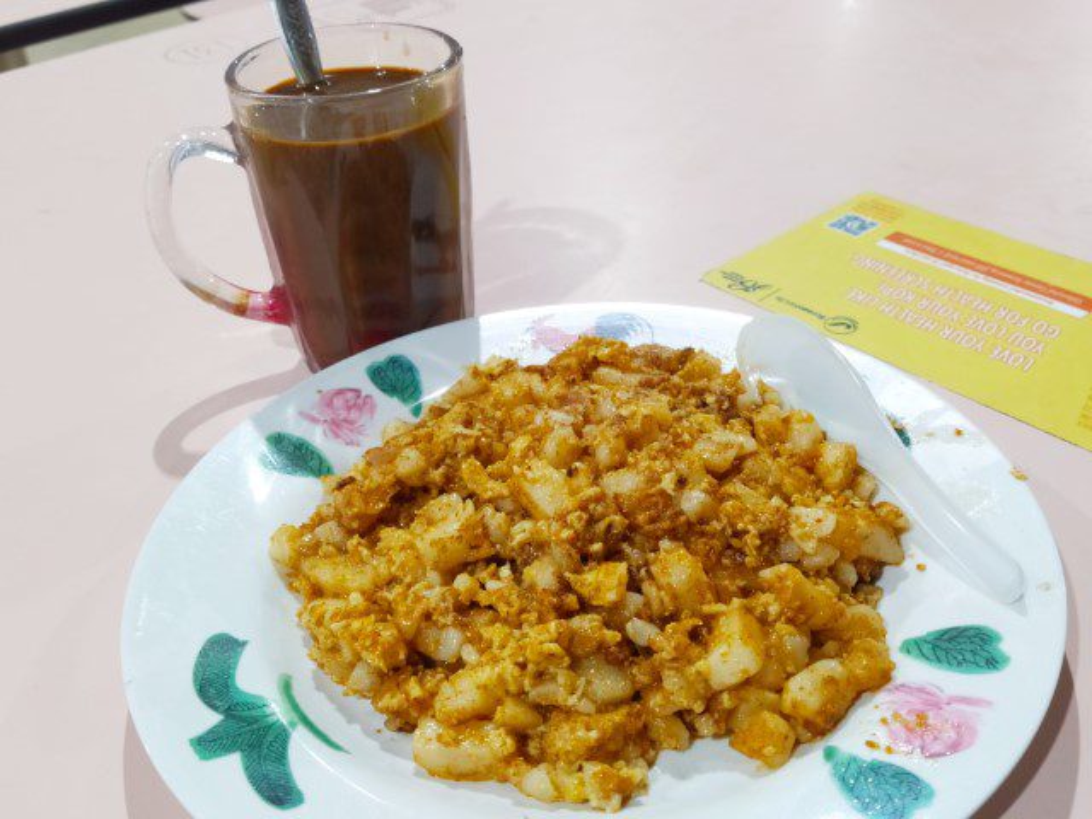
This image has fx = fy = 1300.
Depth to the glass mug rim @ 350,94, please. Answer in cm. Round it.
About 39 cm from the camera.

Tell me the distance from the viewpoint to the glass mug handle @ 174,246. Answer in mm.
428 mm or so.

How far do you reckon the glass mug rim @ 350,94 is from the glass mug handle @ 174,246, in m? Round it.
Close to 0.09 m.

